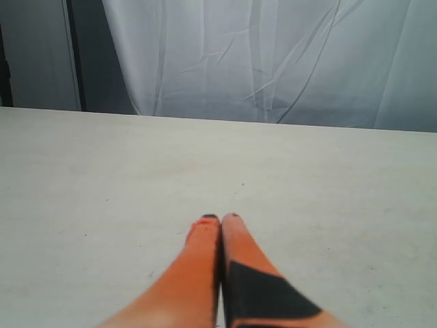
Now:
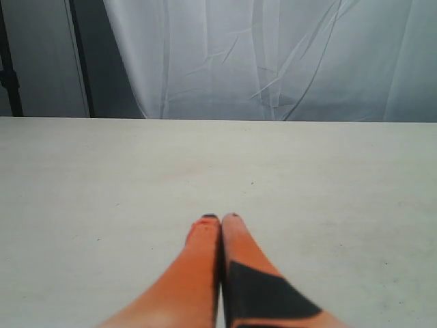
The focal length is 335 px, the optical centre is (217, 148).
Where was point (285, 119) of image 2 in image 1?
[278, 121]
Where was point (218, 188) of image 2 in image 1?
[209, 188]
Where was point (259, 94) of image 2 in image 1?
[253, 96]
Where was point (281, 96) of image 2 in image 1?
[275, 98]
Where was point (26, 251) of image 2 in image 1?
[12, 244]
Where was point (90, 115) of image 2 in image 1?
[81, 109]
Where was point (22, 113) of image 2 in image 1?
[12, 104]
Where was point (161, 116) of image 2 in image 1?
[154, 113]
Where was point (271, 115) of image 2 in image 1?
[264, 117]
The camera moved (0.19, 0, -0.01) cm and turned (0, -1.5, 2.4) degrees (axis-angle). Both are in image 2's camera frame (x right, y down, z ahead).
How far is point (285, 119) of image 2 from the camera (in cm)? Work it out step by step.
Same point in image 1: (278, 121)
Lens distortion: small
Corrected for the turn = (278, 121) rotated by (0, 1.5, -2.4) degrees = (286, 118)
Parallax in x = 286 − 285 = 1 px, too small to triangulate
Depth ≈ 79.6 cm
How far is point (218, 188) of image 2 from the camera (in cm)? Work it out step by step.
Same point in image 1: (209, 188)
Lens distortion: small
Corrected for the turn = (209, 188) rotated by (0, 1.5, -2.4) degrees = (219, 188)
Parallax in x = 219 − 218 = 1 px, too small to triangulate
Depth ≈ 49.3 cm
